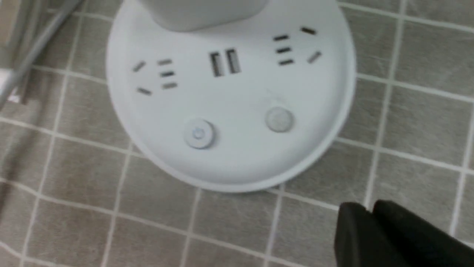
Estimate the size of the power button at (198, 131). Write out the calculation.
Physical size ≈ 1.5 cm
Edge pixels: (197, 148), (200, 118)
Size in pixels = √((200 − 197)² + (148 − 118)²) = 30 px
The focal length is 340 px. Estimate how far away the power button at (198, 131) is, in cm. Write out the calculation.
Depth = focal length × physical size / size in pixels = 340 × 1.5 / 30 = 17.0 cm
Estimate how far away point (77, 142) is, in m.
0.210
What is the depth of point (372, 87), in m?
0.198
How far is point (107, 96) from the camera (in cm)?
20.9
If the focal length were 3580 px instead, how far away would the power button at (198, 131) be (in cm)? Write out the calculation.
Depth = focal length × physical size / size in pixels = 3580 × 1.5 / 30 = 179.0 cm
